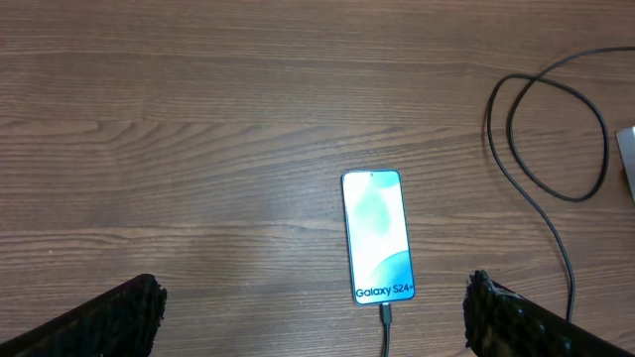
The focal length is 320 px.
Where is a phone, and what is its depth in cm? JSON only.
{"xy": [382, 277], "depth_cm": 38.0}
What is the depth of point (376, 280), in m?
0.378
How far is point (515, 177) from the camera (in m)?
0.449
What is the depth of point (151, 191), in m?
0.364
